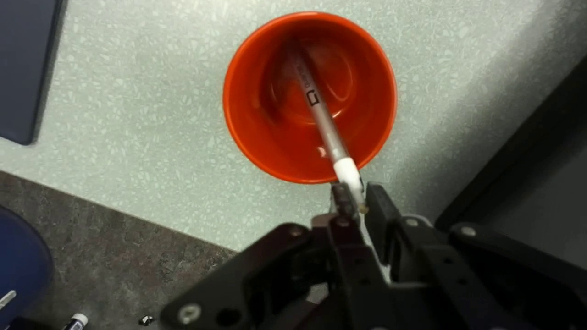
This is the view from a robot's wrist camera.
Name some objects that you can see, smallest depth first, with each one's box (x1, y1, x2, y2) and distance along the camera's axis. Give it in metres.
- orange bowl: [223, 12, 397, 184], 0.228 m
- small black object: [0, 0, 62, 145], 0.245 m
- blue round chair: [0, 206, 53, 329], 1.213 m

